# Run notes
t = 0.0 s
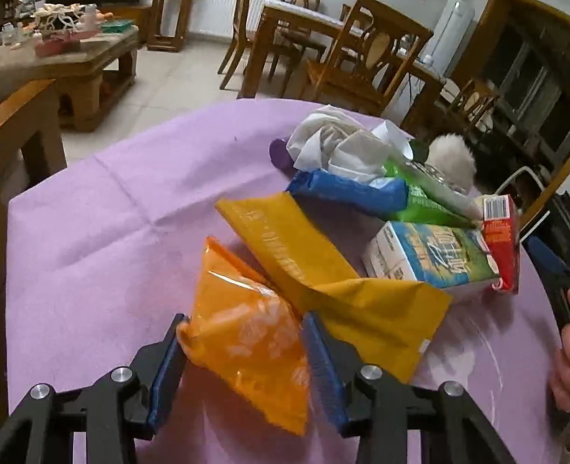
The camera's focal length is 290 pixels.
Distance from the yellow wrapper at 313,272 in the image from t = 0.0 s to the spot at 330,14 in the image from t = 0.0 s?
roughly 138.7 inches

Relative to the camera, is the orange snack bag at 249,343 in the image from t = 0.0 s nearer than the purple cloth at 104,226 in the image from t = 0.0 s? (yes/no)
yes

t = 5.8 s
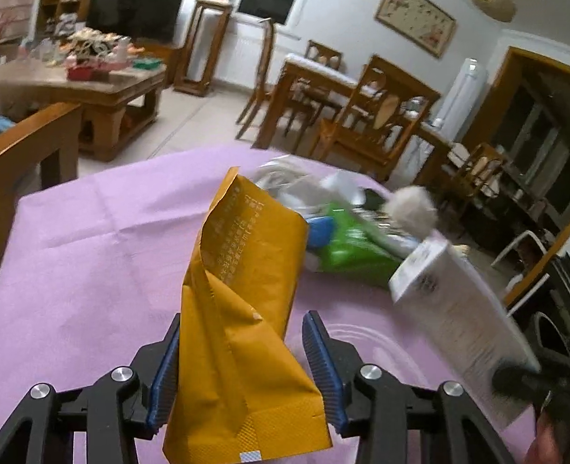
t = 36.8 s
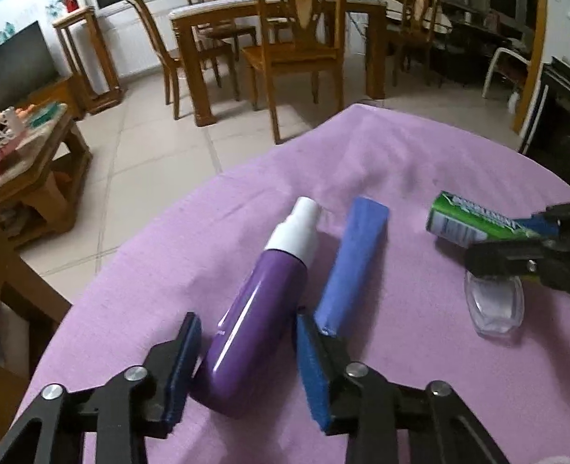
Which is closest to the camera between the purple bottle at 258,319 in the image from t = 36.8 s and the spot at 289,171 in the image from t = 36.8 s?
the purple bottle at 258,319 in the image from t = 36.8 s

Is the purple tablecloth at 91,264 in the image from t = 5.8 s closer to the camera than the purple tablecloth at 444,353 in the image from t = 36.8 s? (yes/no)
no

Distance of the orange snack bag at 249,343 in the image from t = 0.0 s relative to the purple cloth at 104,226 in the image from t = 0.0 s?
roughly 4.0 inches

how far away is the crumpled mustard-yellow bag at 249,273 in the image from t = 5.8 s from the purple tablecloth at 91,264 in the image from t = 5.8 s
roughly 4.7 inches

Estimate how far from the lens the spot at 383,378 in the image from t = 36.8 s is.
roughly 2.8 inches

